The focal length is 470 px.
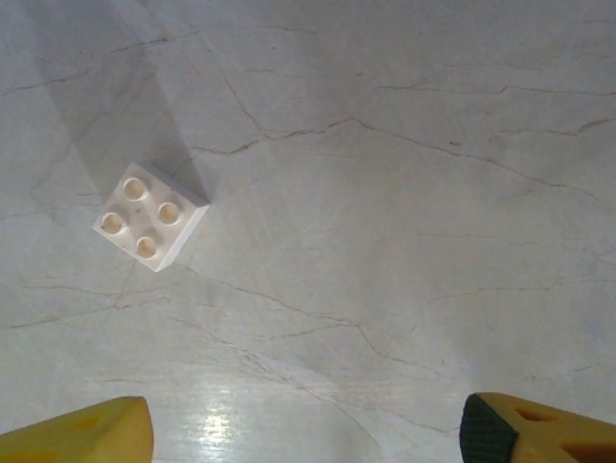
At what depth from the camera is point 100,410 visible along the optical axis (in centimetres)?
8.2

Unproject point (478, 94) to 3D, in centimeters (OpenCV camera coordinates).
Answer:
(6.8, -5.4, 19.0)

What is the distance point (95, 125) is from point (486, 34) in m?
0.163

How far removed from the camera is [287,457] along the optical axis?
212 mm

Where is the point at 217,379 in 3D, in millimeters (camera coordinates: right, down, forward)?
(-40, 66, 209)

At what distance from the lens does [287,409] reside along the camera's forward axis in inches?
8.24

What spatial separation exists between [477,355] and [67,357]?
0.183m

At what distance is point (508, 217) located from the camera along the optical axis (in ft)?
0.639

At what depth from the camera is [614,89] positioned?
0.614 ft

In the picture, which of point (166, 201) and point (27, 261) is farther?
point (27, 261)

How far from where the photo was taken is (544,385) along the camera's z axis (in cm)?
20.3

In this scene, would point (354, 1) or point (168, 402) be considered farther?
point (168, 402)

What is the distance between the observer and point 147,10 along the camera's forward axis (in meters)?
0.191

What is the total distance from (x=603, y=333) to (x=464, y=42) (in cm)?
13.4

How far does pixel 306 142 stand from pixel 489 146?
74mm

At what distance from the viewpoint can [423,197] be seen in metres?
0.195

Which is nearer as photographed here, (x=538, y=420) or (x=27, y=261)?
(x=538, y=420)

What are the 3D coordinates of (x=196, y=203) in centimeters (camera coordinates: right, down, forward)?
(-4.4, -1.1, 18.5)

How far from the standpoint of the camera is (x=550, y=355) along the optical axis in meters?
0.201

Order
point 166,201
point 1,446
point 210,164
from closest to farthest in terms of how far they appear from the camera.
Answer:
point 1,446, point 166,201, point 210,164

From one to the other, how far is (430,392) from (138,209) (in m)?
0.145

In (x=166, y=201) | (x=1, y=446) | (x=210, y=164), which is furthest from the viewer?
(x=210, y=164)

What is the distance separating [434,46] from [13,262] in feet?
0.662
